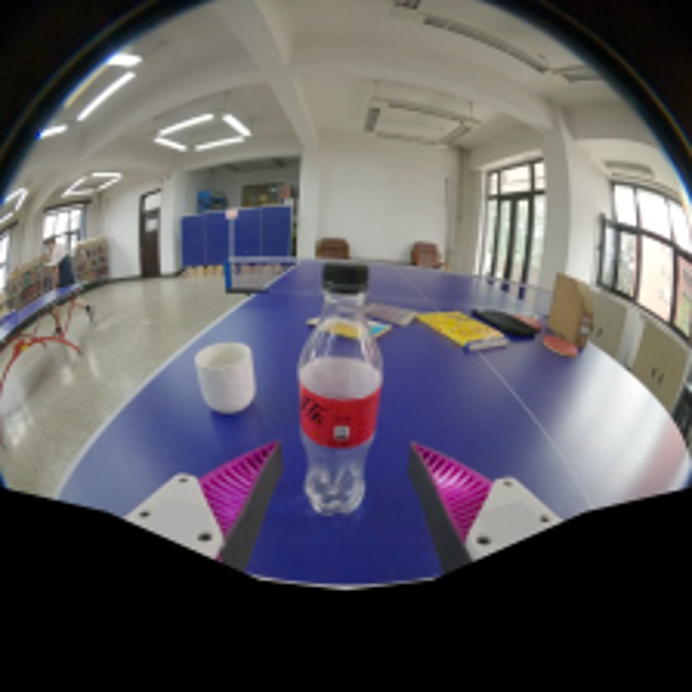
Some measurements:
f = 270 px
Operator: Please tell me whether the point at (146, 186) or the point at (403, 122) is farther from the camera.
Robot: the point at (146, 186)
Operator: How far from the point at (418, 214) is the point at (257, 189)?
Robot: 5.03 m
Operator: How much extra distance from the camera does the point at (257, 189) have compared with the point at (180, 446)?
Robot: 6.86 m
Operator: The point at (418, 214) closer than 10 m to the lens? Yes or no?
Robot: yes
Operator: distance from the point at (335, 449) to the point at (403, 122)?
Robot: 6.29 m
